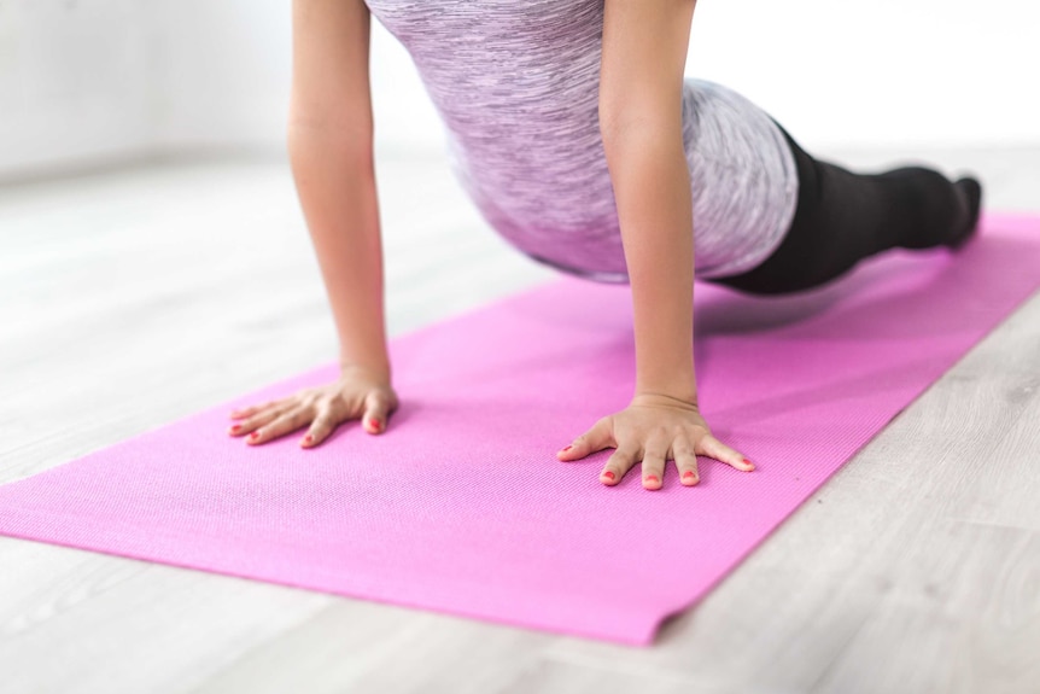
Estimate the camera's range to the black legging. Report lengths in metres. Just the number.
2.95
